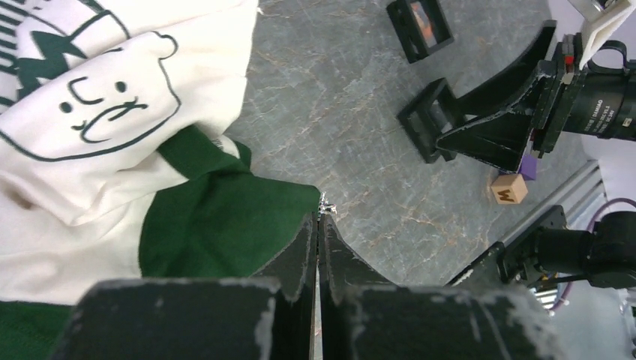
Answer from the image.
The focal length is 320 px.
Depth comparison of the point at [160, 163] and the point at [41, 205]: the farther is the point at [160, 163].
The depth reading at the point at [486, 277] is 421 mm.
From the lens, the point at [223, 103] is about 206 mm away.
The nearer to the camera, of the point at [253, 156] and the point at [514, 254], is the point at [253, 156].
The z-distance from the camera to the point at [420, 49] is 358 mm.
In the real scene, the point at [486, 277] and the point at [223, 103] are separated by 392 mm, point to point.
